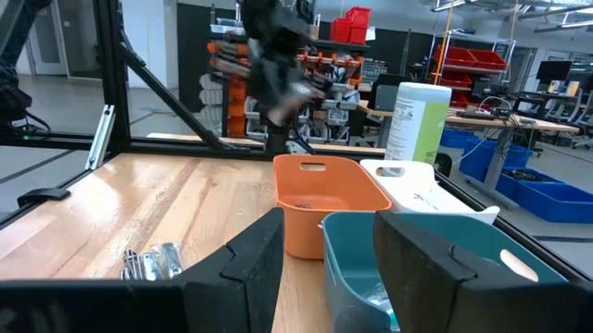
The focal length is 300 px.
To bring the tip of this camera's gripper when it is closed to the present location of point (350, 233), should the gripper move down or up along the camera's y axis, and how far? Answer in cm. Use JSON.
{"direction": "down", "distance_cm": 5.8}

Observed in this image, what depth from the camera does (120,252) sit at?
36.5 centimetres

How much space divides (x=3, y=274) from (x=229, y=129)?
2.529 meters

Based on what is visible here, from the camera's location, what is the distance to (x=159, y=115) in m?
4.529

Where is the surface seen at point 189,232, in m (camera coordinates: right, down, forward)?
(-0.152, 0.091, 0.418)

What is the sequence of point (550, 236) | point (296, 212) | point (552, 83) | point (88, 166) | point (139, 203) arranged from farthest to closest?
1. point (552, 83)
2. point (550, 236)
3. point (88, 166)
4. point (139, 203)
5. point (296, 212)

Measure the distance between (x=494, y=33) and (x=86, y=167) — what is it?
211.38 inches

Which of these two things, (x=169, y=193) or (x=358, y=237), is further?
(x=169, y=193)

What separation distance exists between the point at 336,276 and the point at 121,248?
0.920 feet

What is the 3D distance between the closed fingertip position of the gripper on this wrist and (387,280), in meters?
0.029

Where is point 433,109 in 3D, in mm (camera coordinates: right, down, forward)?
(273, -118, 604)

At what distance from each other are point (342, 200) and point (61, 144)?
0.627m

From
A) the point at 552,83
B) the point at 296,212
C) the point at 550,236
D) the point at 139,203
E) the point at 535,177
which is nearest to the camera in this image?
the point at 296,212

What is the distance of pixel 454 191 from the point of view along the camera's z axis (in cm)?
61.3

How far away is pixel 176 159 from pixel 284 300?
1.567ft

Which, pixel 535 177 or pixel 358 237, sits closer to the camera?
pixel 358 237

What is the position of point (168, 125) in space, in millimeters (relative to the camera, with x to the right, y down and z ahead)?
(-1745, -570, 4016)

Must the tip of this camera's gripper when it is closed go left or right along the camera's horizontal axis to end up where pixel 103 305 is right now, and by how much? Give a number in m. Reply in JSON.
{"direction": "left", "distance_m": 0.034}

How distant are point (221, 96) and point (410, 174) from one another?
241.7cm

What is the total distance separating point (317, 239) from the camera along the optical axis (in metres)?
0.360

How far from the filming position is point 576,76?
406.7 cm

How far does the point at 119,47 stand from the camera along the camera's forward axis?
0.610 metres

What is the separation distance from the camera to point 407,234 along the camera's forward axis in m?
0.081

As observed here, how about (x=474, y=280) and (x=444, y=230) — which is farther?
(x=444, y=230)

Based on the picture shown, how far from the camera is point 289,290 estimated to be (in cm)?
33.1

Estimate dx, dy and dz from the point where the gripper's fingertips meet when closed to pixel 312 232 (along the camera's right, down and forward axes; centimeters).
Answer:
(0.7, 5.8, 24.6)

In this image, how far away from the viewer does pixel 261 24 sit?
17.61 inches
